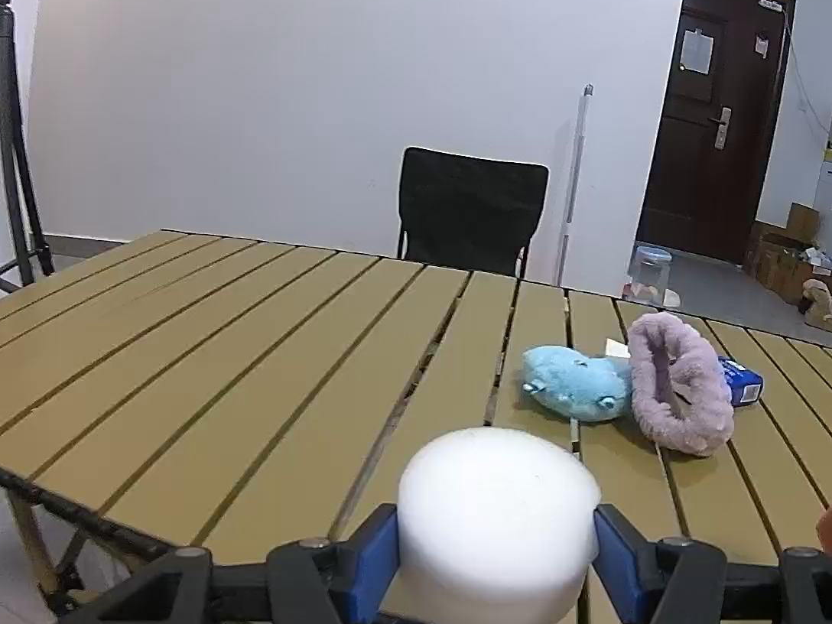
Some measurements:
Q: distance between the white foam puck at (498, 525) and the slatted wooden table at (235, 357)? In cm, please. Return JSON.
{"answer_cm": 34}
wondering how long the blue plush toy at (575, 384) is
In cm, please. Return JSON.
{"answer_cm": 8}
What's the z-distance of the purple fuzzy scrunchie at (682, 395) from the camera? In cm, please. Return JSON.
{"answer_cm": 36}
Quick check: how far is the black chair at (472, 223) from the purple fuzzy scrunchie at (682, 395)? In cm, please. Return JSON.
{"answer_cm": 110}
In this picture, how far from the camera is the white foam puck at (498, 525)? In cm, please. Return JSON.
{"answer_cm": 13}
